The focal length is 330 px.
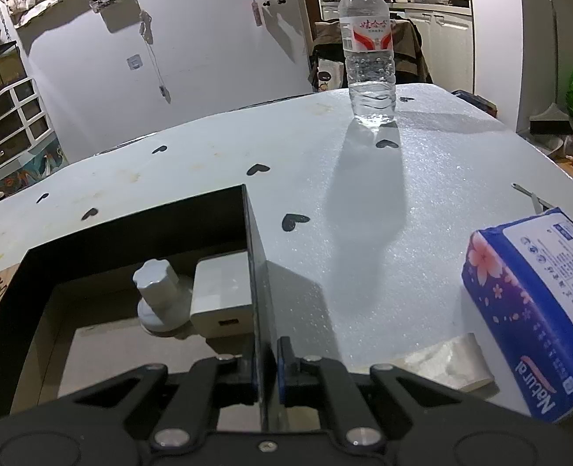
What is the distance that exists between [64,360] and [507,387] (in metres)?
0.303

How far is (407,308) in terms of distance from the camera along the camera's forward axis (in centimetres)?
19.2

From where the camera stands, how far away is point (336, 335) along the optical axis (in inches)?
7.36

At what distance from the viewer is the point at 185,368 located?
0.181 m

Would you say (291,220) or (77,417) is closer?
(77,417)

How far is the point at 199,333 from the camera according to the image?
20.1cm

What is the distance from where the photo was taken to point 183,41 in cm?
102.6

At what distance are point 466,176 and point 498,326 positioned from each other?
0.628ft

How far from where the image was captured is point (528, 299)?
0.126m

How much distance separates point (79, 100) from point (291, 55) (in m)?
0.873

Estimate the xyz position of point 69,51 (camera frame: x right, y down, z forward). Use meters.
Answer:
(-0.838, -0.746, 0.933)

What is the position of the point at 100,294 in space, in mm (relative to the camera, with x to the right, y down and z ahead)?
(-158, 49, 241)

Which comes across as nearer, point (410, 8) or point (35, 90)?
point (35, 90)

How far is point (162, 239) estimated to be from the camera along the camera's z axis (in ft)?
0.731

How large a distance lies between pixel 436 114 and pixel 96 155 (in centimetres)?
61.1

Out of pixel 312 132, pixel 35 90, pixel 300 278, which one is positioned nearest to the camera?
pixel 300 278

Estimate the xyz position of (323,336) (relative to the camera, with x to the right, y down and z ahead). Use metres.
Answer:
(0.022, 0.061, 0.188)

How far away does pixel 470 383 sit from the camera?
0.448 ft

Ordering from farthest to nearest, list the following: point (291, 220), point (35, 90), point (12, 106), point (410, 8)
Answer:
point (410, 8), point (35, 90), point (12, 106), point (291, 220)

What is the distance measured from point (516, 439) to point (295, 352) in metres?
0.148

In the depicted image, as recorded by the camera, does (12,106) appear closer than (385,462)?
No

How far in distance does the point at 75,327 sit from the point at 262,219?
0.619 ft

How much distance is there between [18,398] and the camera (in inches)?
5.75
